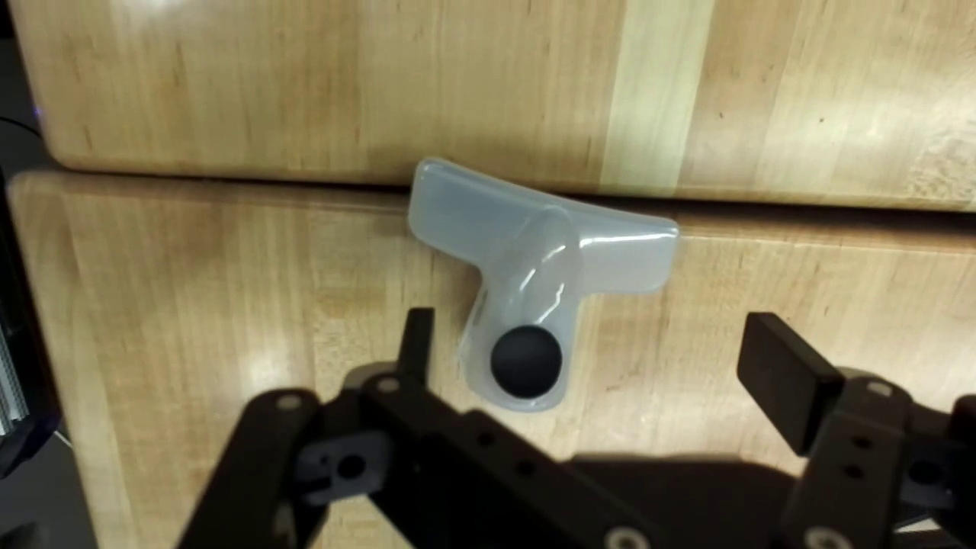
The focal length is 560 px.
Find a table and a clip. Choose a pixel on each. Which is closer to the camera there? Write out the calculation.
Table: pixel (228, 290), depth: about 19.7 cm
Clip: pixel (531, 293), depth: about 16.4 cm
Comparison: 16.4 < 19.7
Closer: clip
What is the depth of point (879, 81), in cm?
17.3
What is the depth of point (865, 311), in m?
0.205
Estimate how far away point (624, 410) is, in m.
0.222
